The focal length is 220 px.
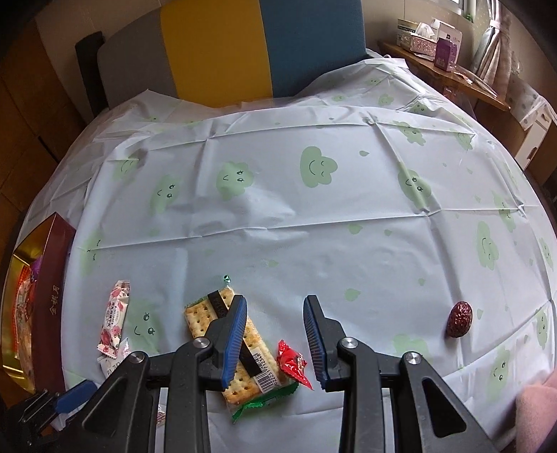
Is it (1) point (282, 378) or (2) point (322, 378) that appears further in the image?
(1) point (282, 378)

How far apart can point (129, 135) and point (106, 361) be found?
48.0 centimetres

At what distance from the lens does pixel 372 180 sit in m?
0.23

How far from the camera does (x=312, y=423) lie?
0.360 feet

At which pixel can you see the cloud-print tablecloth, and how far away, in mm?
(315,226), 204 mm

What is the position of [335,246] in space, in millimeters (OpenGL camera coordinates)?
(51, -18, -191)

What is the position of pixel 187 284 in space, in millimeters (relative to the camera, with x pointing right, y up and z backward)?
(-84, -52, -182)

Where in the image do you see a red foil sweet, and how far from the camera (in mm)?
(292, 362), 127 mm

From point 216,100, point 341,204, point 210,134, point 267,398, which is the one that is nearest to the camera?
point 267,398

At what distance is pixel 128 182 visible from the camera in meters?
0.26

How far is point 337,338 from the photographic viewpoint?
7.7 centimetres

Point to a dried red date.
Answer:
(460,318)

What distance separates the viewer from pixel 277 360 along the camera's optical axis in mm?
133

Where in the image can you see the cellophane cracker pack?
(244,355)

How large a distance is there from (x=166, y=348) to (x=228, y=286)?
8.2 cm

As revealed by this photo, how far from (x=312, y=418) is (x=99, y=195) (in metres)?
0.38

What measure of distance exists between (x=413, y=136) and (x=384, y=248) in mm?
213

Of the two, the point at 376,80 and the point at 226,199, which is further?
the point at 376,80

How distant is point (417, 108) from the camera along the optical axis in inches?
14.58

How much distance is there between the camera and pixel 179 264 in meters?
0.19

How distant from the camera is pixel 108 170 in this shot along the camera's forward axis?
27.3cm
